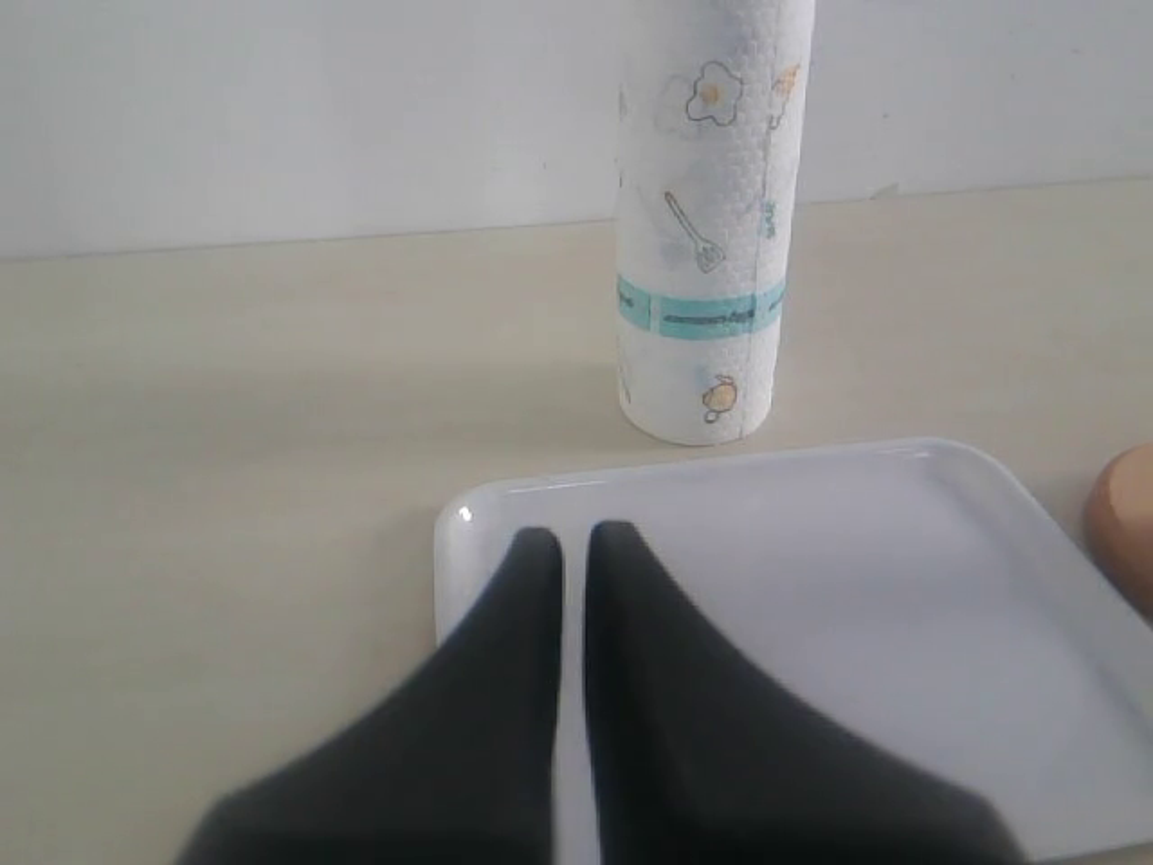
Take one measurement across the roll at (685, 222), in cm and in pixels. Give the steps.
True size ≈ 7.9 cm
Edge pixels: (617, 221), (792, 224)
Size in the image = sqrt((792 - 617)^2 + (224 - 221)^2) = 175 px
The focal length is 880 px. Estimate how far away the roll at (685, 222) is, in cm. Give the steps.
Depth = focal length * true size / size in the image = 880 * 7.9 / 175 = 39.7 cm
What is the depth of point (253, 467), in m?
0.436
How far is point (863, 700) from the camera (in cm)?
31.7
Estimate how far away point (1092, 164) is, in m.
0.711
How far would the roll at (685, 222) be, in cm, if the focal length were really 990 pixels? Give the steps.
Depth = focal length * true size / size in the image = 990 * 7.9 / 175 = 44.7 cm
